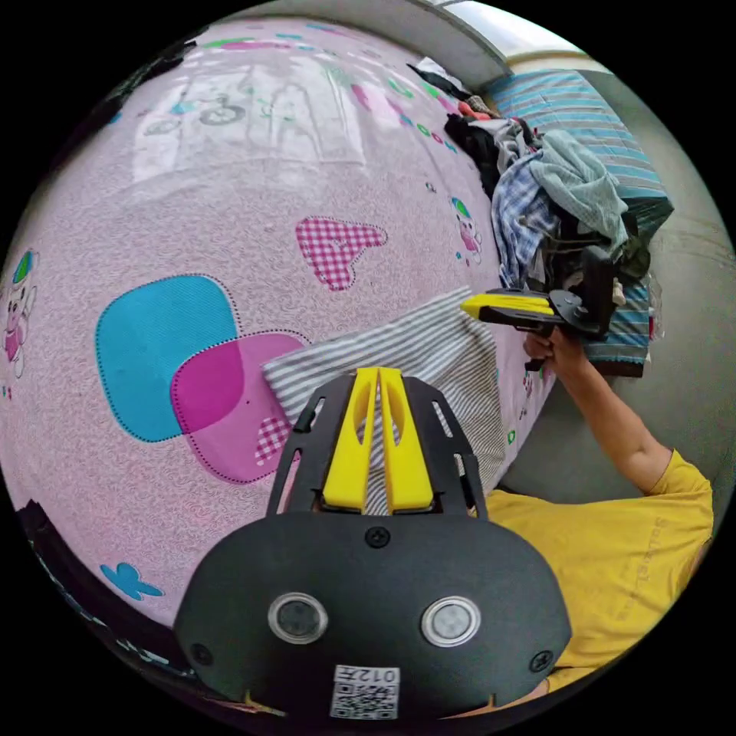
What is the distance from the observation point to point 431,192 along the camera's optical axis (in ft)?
0.978

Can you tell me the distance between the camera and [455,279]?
331 mm

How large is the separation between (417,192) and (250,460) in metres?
0.442

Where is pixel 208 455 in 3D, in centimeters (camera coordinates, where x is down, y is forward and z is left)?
(7.5, 15.9, 14.9)

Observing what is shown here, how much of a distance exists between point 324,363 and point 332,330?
0.040 m

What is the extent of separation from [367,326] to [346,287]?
0.051 metres

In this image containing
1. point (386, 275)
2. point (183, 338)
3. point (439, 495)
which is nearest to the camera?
point (439, 495)

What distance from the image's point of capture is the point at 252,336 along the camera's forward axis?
0.588ft

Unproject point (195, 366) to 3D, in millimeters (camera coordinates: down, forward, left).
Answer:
(-6, 152, 150)

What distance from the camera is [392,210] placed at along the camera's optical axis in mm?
251

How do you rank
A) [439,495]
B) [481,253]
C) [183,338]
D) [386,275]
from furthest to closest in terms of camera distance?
[481,253]
[386,275]
[183,338]
[439,495]

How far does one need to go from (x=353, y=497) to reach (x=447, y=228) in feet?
1.379

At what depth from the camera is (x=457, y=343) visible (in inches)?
12.04

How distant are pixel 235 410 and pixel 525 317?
318 mm

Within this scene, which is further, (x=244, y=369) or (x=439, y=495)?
(x=244, y=369)

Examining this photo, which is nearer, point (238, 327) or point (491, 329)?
point (238, 327)

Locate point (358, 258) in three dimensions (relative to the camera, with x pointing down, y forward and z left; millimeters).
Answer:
(-133, 230, 13)

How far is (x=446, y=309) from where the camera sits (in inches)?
11.56

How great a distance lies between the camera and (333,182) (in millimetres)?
203

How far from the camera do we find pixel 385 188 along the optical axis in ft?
0.796

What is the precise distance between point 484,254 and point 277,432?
52.6 centimetres

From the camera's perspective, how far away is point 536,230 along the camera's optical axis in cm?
40.1
